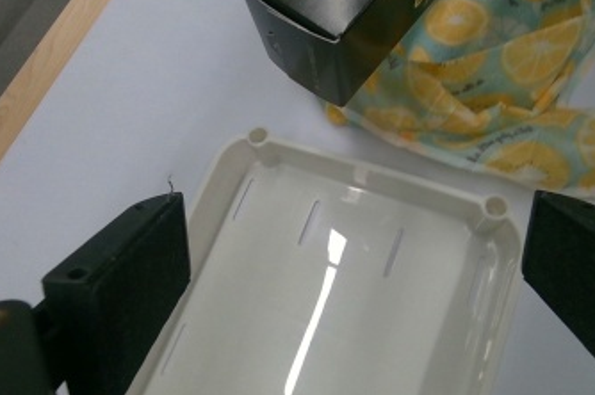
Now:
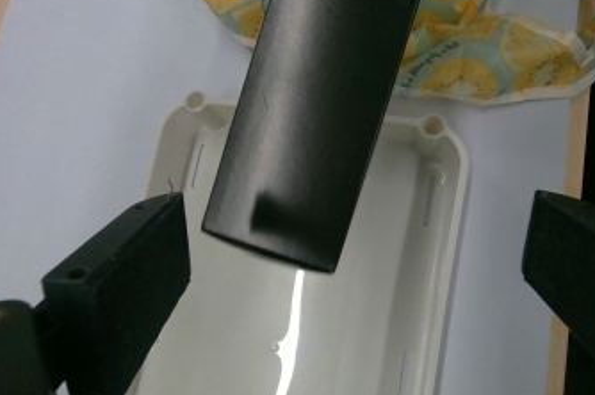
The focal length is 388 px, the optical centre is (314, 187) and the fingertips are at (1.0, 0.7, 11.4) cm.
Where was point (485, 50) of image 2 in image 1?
[561, 140]
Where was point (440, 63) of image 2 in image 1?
[511, 144]
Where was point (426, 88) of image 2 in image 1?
[493, 166]
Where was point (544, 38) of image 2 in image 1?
out of view
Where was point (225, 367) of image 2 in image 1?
out of view
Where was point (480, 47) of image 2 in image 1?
[555, 135]
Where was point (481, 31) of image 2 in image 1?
[557, 120]
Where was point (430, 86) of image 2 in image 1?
[497, 164]
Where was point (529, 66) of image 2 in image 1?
out of view
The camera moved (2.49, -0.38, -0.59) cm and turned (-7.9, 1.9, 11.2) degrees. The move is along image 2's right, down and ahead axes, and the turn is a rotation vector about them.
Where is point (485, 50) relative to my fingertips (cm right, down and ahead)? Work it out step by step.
Same point in image 1: (561, 140)
Lens distortion: small
Without the rotation = (561, 140) rotated by (7.9, -1.9, -11.2) degrees = (532, 39)
Parallax in x = 532 - 485 = 47 px
Pixels from centre = 532 - 314 = 218 px
Depth = (focal length * move right - pixels from centre * move ahead) / parallax = (388 * 2.49 - 218 * (-0.59)) / 47 = (966.12 - (-128.62)) / 47 = 1094.74 / 47 = 23.3 cm
Right of the camera = (x - centre x) * depth / focal length = (485 - 314) * 23.3 / 388 = 10.3 cm
Down from the camera = (y - centre y) * depth / focal length = (50 - 187) * 23.3 / 388 = -8.2 cm
Offset = (right, down, depth) - fingertips = (10.3, -8.2, 23.3) - (1.0, 0.7, 11.4) = (9.3, -8.9, 11.9) cm
Between the fingers? no
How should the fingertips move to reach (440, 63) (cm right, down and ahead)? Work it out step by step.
Same point in image 1: (511, 144)
Lens distortion: small
Without the rotation = (511, 144) rotated by (7.9, -1.9, -11.2) degrees = (484, 53)
Parallax in x = 484 - 440 = 44 px
Pixels from centre = 484 - 314 = 170 px
Depth = (focal length * move right - pixels from centre * move ahead) / parallax = (388 * 2.49 - 170 * (-0.59)) / 44 = (966.12 - (-100.3)) / 44 = 1066.42 / 44 = 24.2 cm
Right of the camera = (x - centre x) * depth / focal length = (440 - 314) * 24.2 / 388 = 7.9 cm
Down from the camera = (y - centre y) * depth / focal length = (63 - 187) * 24.2 / 388 = -7.7 cm
Offset = (right, down, depth) - fingertips = (7.9, -7.7, 24.2) - (1.0, 0.7, 11.4) = (6.9, -8.4, 12.8) cm
Between the fingers? no
